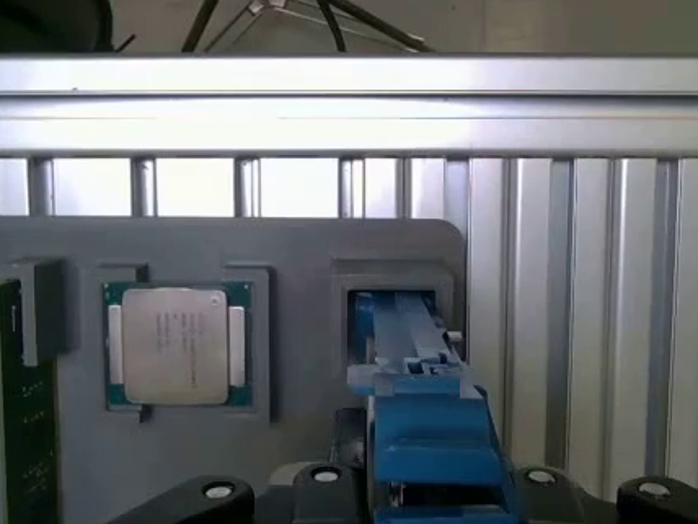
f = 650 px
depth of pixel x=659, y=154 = 24.4 cm
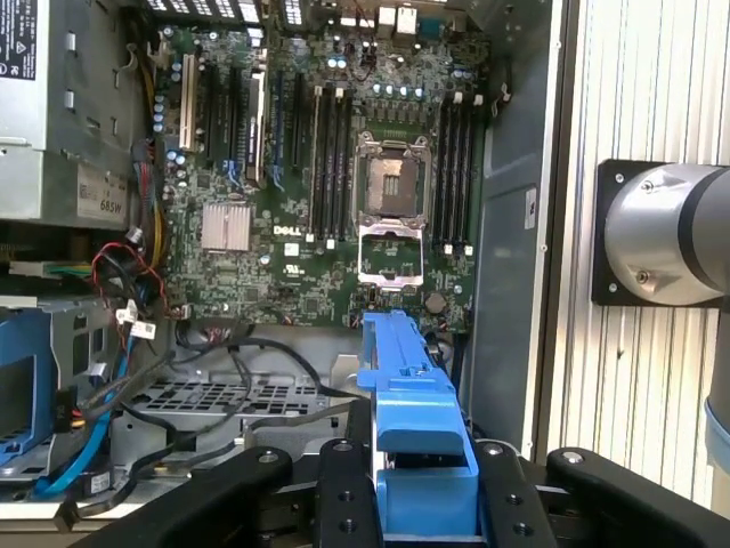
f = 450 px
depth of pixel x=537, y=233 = 31.7 cm
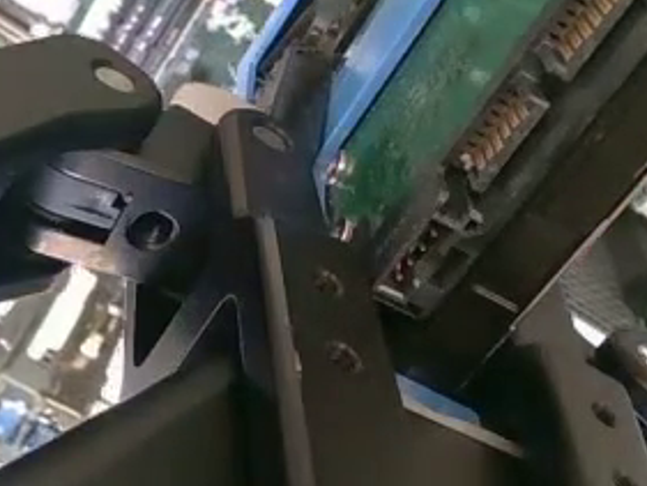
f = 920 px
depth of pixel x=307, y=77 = 14.6 cm
